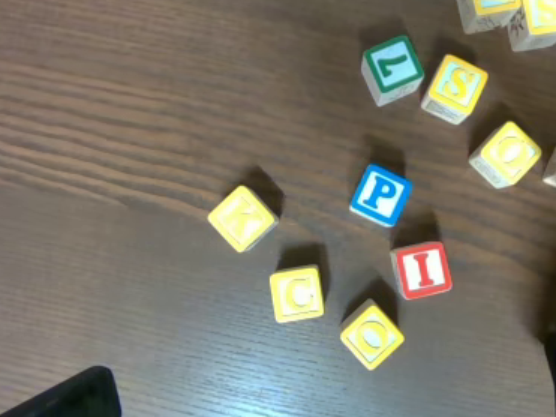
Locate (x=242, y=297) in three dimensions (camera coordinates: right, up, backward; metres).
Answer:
(-0.023, -0.060, -0.330)

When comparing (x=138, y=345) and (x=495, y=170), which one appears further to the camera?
(x=138, y=345)

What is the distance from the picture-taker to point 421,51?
325 mm

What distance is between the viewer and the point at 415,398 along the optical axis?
0.313 meters

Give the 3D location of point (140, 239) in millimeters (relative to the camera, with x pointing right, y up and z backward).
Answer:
(-90, -21, -340)

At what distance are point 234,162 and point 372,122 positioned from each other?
9.7 centimetres

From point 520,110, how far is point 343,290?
0.566 ft

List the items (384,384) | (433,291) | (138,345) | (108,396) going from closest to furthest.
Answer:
1. (108,396)
2. (433,291)
3. (384,384)
4. (138,345)

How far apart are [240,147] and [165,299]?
113 mm

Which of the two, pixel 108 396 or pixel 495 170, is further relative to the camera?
pixel 495 170

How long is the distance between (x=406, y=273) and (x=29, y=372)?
0.843 ft

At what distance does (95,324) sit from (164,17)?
211mm

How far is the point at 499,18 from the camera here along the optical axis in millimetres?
302

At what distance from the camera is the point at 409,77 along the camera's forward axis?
0.967 feet

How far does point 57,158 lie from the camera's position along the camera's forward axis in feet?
1.147

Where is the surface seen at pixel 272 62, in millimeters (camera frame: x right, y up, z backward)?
(-3, 99, -337)

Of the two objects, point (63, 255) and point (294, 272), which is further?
point (63, 255)

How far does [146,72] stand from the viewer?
13.64 inches

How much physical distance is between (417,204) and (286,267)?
0.319 feet

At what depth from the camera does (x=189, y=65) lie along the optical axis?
343mm

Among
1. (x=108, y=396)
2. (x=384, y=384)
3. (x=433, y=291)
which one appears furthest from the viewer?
(x=384, y=384)

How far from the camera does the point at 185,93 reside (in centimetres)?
34.2

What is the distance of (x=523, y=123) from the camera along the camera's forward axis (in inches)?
12.38
